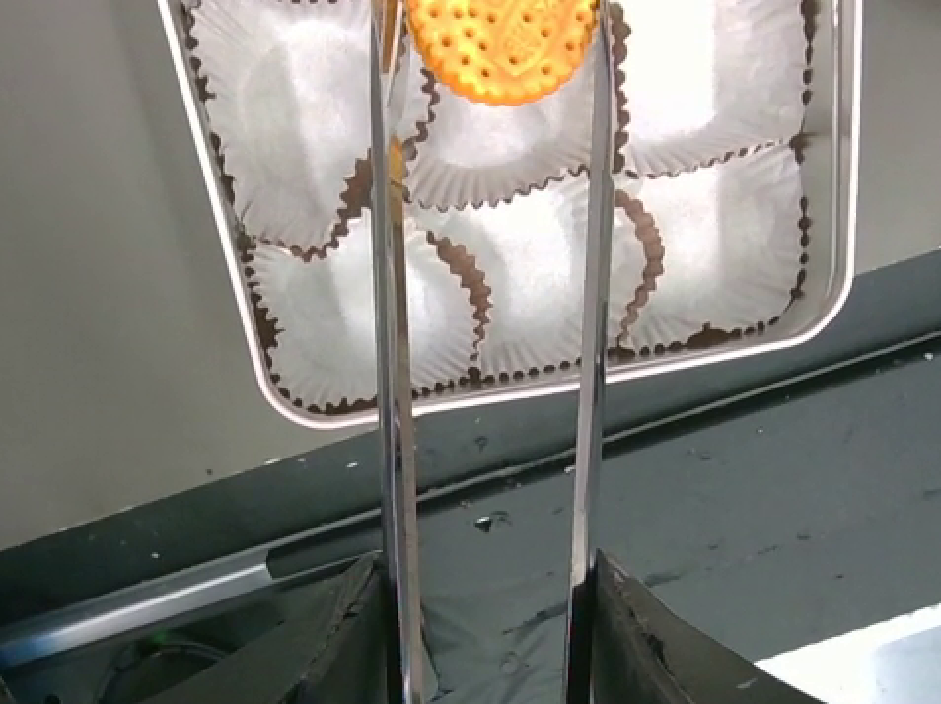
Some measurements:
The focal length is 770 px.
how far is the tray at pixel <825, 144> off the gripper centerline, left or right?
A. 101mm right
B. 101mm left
A.
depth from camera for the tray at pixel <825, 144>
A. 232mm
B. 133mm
A.
